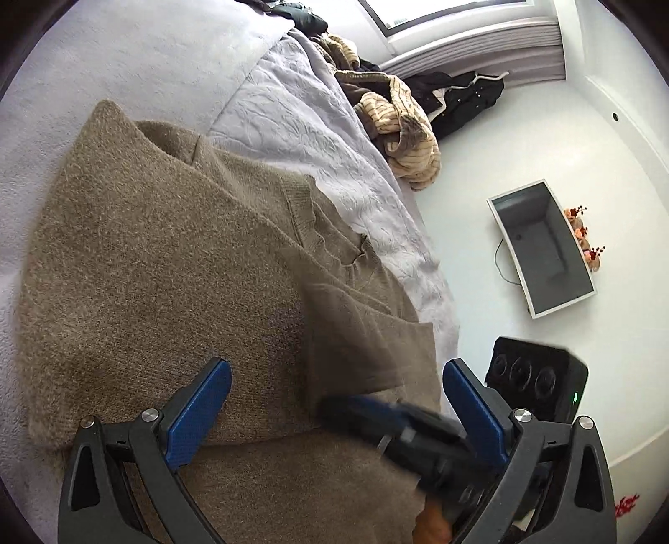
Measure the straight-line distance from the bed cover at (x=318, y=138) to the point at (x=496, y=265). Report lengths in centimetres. 132.0 centimetres
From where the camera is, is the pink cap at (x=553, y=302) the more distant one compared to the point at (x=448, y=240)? I don't see any pink cap in this image.
